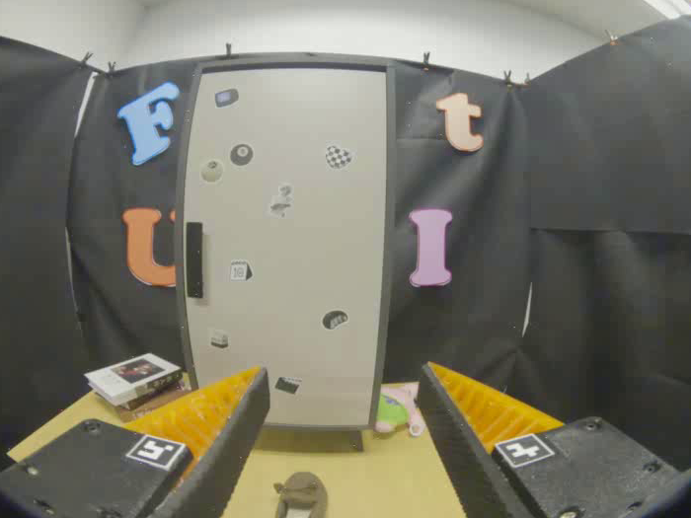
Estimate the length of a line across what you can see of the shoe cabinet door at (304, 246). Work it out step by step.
True size ≈ 37.3 cm
Edge pixels: (182, 242), (385, 250)
Apparent size = sqrt((385 - 182)^2 + (250 - 242)^2) = 203 px
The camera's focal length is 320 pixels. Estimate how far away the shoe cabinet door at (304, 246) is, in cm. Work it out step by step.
Distance from the camera = focal length * true size / apparent size = 320 * 37.3 / 203 = 58.8 cm
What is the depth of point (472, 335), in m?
1.180
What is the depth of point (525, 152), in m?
1.124
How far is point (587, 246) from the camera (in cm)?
82.1
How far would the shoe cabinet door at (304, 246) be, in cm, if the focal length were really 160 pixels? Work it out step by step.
Distance from the camera = focal length * true size / apparent size = 160 * 37.3 / 203 = 29.4 cm
